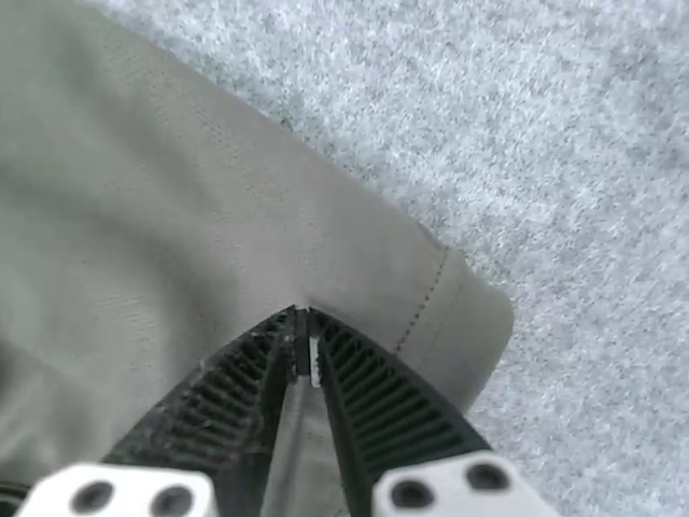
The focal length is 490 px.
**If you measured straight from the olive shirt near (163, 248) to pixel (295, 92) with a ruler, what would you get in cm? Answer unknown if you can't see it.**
5.8

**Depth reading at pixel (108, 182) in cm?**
13.3

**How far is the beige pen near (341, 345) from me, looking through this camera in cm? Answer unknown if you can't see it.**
unknown

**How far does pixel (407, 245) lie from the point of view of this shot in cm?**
14.3

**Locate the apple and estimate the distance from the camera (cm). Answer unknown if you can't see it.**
unknown

